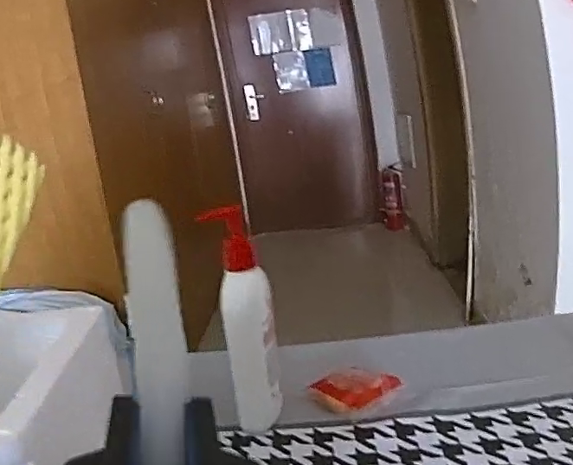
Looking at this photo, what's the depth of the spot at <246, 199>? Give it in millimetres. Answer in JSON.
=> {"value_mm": 4015}
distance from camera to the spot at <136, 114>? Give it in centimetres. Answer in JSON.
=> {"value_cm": 183.8}
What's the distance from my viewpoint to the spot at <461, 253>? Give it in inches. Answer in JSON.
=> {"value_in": 111.8}
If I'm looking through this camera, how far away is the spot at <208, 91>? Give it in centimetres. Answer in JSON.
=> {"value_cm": 323.8}
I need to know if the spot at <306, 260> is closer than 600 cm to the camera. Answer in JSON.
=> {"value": true}
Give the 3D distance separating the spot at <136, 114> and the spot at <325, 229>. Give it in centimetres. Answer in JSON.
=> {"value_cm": 233.9}
